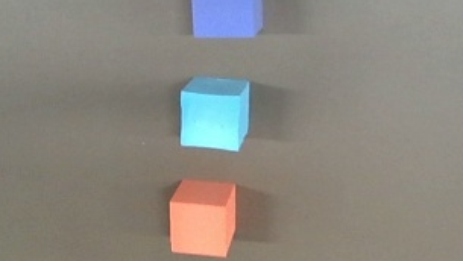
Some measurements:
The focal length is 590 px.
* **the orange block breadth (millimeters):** 71
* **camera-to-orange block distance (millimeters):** 627
